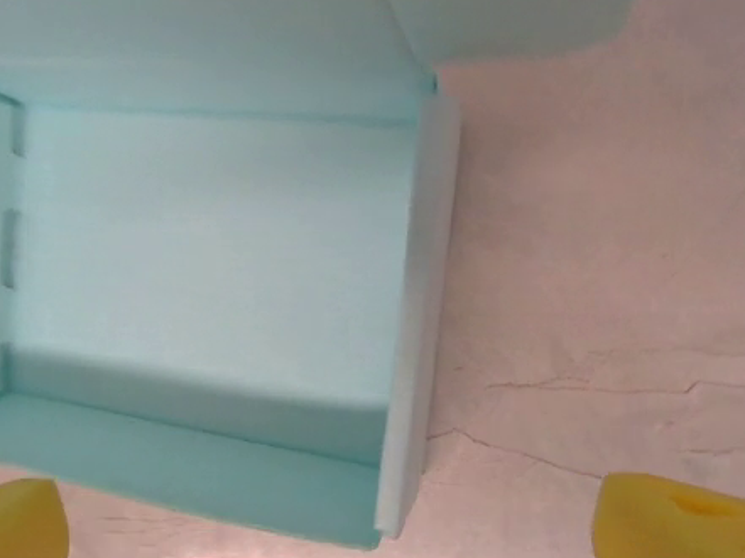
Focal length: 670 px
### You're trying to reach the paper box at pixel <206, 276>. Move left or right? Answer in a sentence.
In this image, the paper box at pixel <206, 276> sits on the gripper's left.

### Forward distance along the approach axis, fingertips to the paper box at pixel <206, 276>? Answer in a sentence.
Only counting the approach direction, the paper box at pixel <206, 276> is forward of the fingertip plane by 11.4 cm.

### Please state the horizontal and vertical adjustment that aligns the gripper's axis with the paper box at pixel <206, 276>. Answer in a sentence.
To line the gripper up with the paper box at pixel <206, 276> in its own frame, it should move 3.6 cm left and 2.3 cm down.

